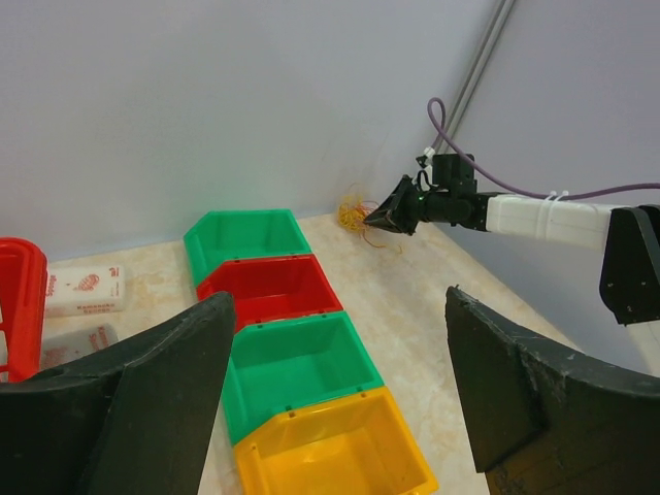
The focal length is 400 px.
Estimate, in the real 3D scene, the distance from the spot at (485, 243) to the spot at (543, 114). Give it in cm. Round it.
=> 30 cm
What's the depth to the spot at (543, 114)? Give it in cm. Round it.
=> 79 cm
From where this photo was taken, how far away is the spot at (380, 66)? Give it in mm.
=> 738 mm
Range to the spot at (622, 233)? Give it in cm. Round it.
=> 44 cm
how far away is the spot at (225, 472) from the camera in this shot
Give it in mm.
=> 435 mm
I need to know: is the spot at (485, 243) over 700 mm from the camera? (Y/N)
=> Y
